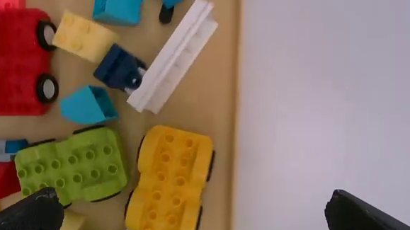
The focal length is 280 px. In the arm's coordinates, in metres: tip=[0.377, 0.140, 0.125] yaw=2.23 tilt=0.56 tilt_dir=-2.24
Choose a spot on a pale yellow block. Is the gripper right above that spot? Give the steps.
Pale yellow block: pixel (85, 38)
Going straight down, the gripper lands at: (216, 161)
Offset right in the picture ≈ -0.110 m
Offset up in the picture ≈ 0.104 m
Picture right, in the arm's axes = (cos(yaw), sin(yaw)) = (cos(2.23), sin(2.23)) = (-0.612, 0.790)
Picture up, in the arm's axes = (-sin(yaw), cos(yaw)) = (-0.790, -0.612)
Move = offset right × picture right + offset up × picture up = -0.110 × (-0.612, 0.790) + 0.104 × (-0.790, -0.612) = (-0.015, -0.151) m
New position = tip + move = (0.377, 0.140) + (-0.015, -0.151) = (0.362, -0.011) m
Distance to move = √((-0.015)² + (-0.151)²) = 0.152 m
Lined up (within 0.02 m)? 0.152 ≥ 0.02, so no
